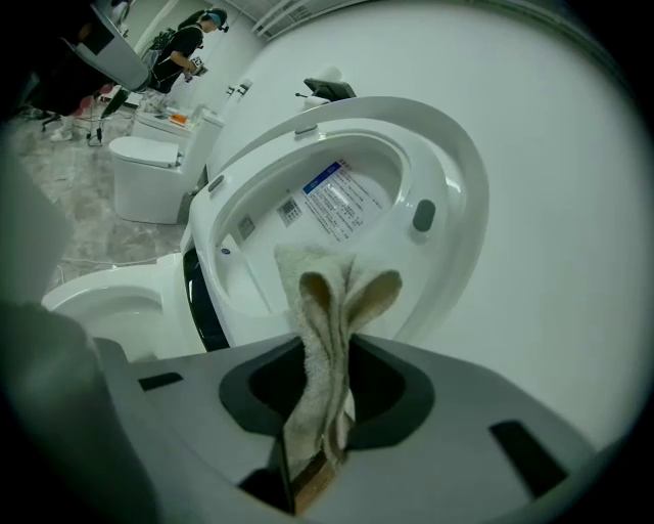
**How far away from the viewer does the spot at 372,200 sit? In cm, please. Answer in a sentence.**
Looking through the camera, the spot at 372,200 is about 21.7 centimeters away.

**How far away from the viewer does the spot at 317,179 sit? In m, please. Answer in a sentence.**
The z-distance from the camera to the spot at 317,179 is 0.255 meters.

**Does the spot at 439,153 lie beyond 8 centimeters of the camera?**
Yes.

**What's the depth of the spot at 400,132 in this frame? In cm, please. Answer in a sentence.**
The spot at 400,132 sits 18.2 centimeters from the camera.

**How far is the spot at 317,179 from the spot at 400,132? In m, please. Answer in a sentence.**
The actual distance between the spot at 317,179 and the spot at 400,132 is close to 0.156 meters.

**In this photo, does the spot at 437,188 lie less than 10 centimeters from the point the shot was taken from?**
No.

